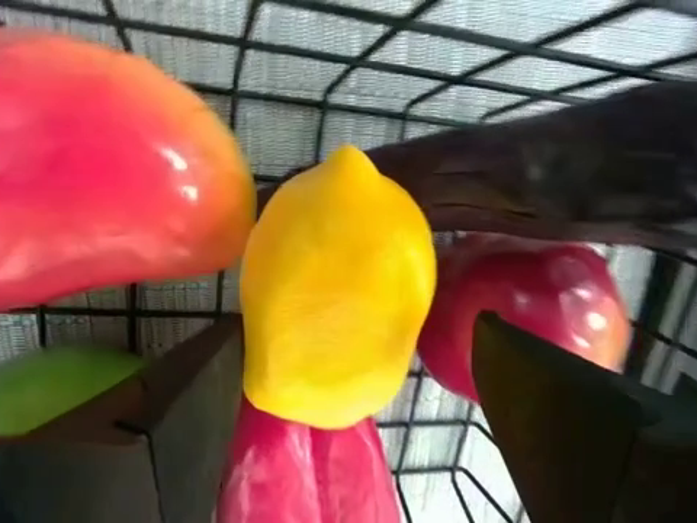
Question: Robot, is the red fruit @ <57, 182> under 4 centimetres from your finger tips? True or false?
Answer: false

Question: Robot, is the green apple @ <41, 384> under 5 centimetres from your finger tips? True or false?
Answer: false

